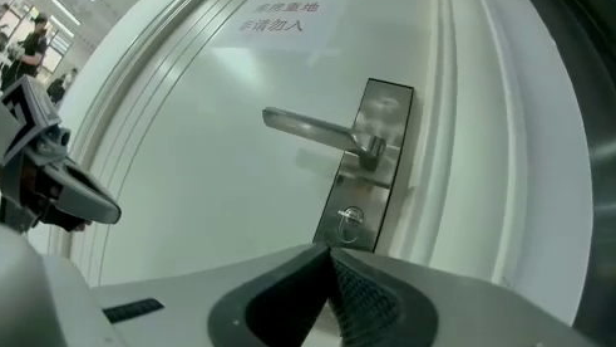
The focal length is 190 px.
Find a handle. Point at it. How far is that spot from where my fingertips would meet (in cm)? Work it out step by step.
Where the fingertips would meet: at (323, 241), depth ≈ 10.7 cm
Handle: at (359, 143), depth ≈ 18.0 cm
Forward = object depth - fingertip depth = 18.0 - 10.7 = 7.3 cm
Right of the fingertips ≈ 3.0 cm
Down from the fingertips ≈ -6.1 cm
Straight-line distance = √(forward² + right² + down²) = √(7.3² + 3.0² + (-6.1)²) = 10.0 cm
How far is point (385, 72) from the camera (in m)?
0.291
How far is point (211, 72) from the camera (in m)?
0.347
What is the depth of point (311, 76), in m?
0.305
